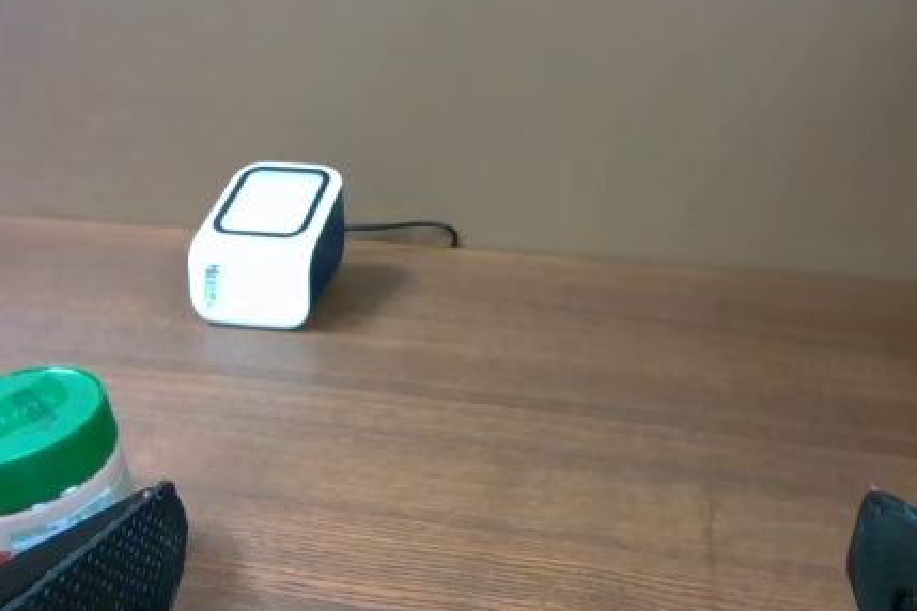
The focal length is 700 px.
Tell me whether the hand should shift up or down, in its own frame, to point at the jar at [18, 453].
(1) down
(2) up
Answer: 1
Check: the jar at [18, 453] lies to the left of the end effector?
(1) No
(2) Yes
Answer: 2
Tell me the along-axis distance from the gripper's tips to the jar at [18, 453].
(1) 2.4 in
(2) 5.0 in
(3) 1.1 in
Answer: 2
